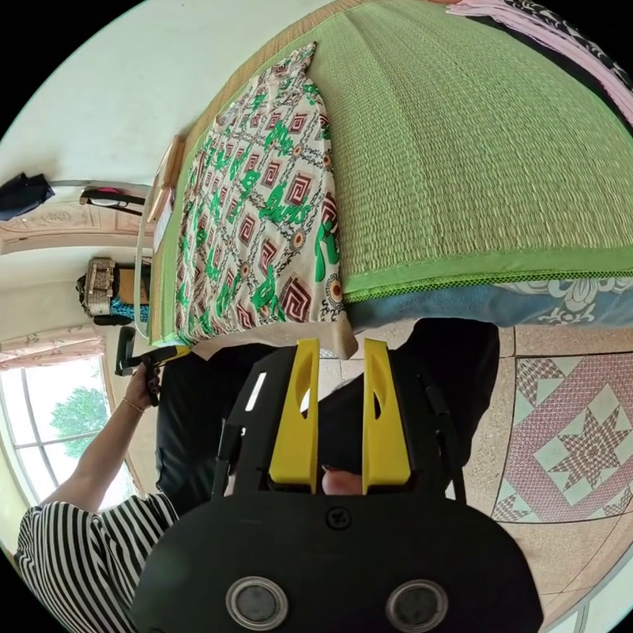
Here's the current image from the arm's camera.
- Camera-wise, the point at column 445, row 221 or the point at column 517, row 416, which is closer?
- the point at column 445, row 221
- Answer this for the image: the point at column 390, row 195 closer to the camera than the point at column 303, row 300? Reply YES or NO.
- YES
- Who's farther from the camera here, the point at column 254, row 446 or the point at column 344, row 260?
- the point at column 344, row 260
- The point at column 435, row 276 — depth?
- 0.138 metres
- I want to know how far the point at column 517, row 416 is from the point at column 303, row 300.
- 0.713 metres
